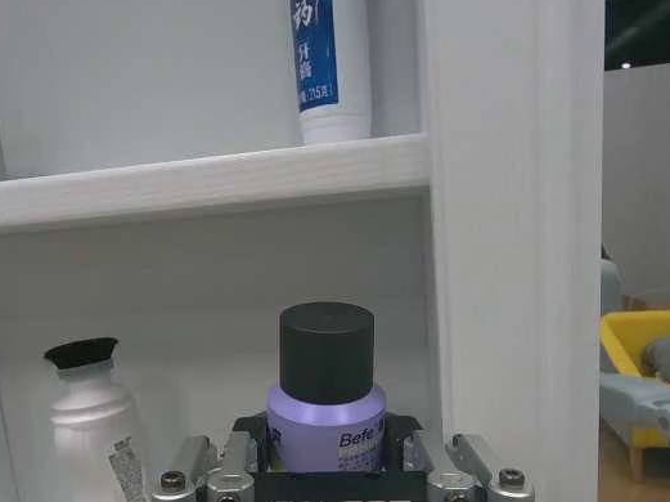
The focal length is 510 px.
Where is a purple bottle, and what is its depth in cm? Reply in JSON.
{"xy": [325, 407], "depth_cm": 17.5}
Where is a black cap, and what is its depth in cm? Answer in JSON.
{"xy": [80, 353], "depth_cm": 24.9}
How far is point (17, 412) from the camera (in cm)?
31.5
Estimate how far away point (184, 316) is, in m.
0.289
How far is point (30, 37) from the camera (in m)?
0.267
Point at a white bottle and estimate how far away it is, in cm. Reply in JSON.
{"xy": [331, 44], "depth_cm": 21.8}
